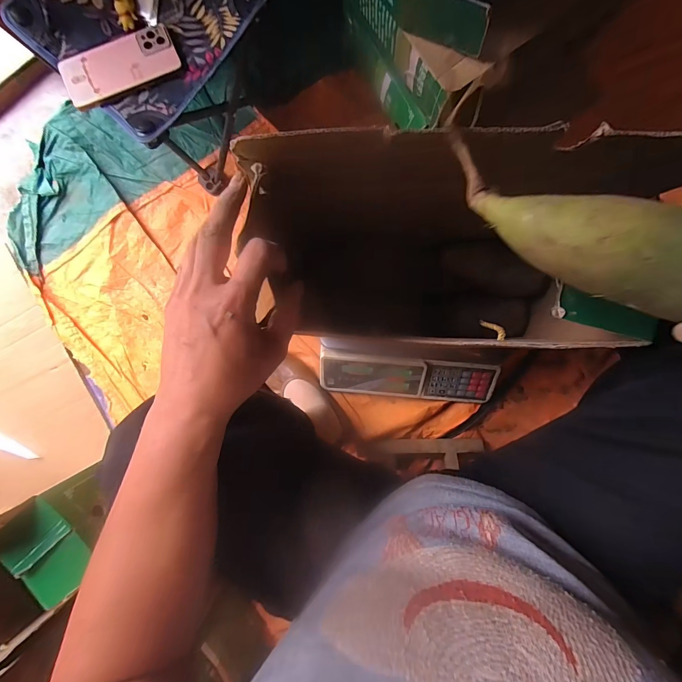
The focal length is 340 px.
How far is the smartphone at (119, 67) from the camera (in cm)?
48.2
